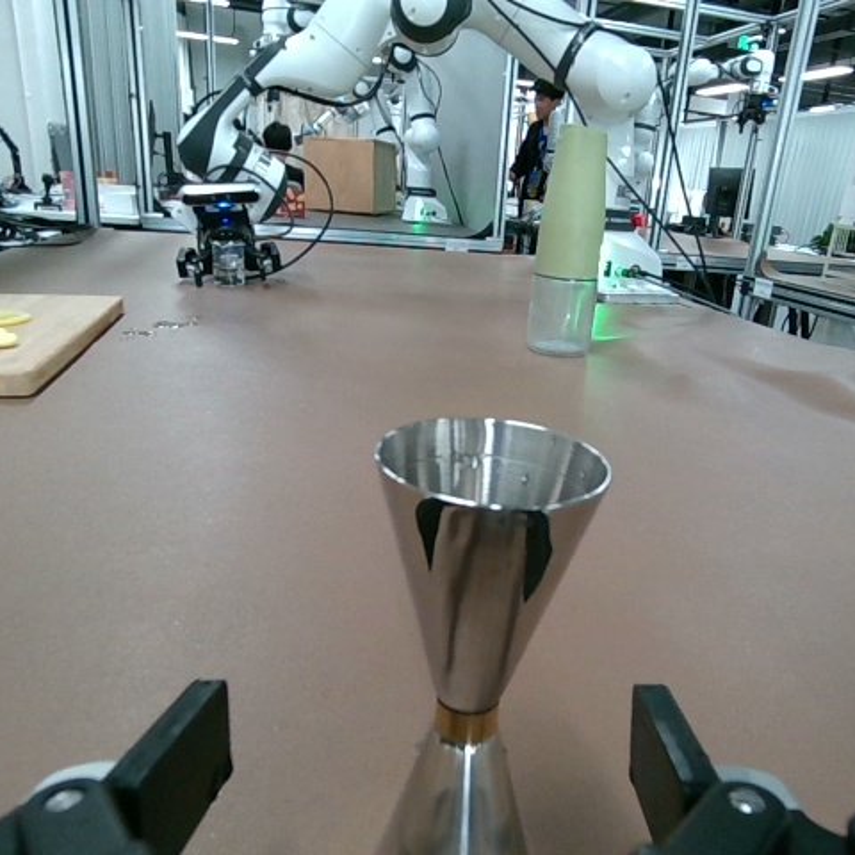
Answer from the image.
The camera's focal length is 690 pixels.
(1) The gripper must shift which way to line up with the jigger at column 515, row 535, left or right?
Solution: Right for the jigger at column 515, row 535.
